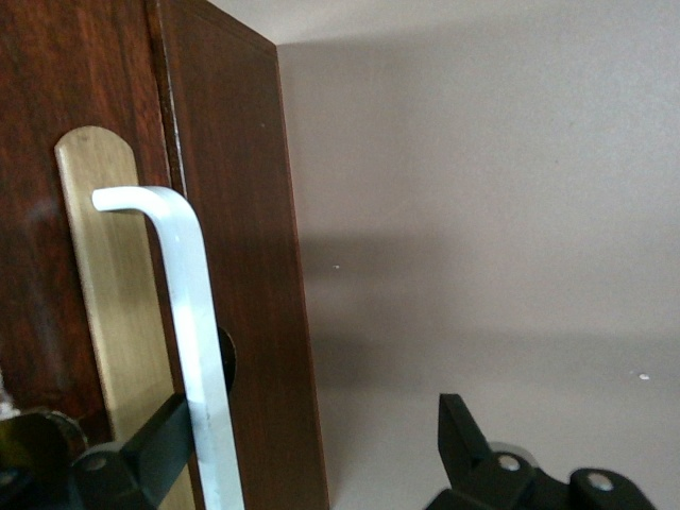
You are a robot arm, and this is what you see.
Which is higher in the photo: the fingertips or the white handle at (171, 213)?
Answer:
the white handle at (171, 213)
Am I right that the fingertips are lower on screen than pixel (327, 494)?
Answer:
no
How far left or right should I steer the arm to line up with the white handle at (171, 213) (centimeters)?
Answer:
4.3 cm to the left
